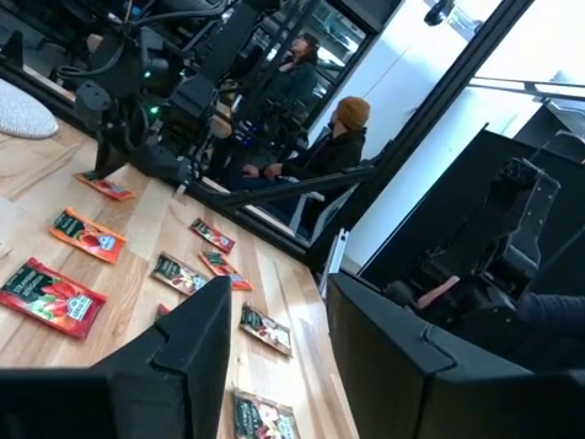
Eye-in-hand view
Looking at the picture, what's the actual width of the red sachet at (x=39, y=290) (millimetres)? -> 74
